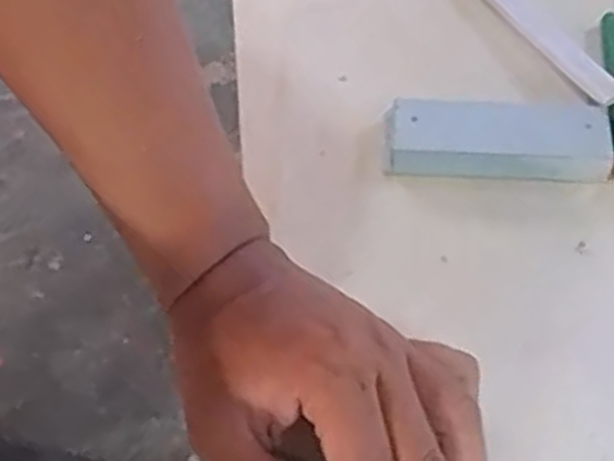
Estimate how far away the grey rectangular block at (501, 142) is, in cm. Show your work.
Endpoints: (386, 135), (613, 145)
Actual size ~ 12.5 cm
Apparent size = sqrt((613 - 386)**2 + (145 - 135)**2) = 227 px
Focal length ~ 850 px
Depth = focal length * actual size / apparent size = 850 * 12.5 / 227 = 46.8 cm
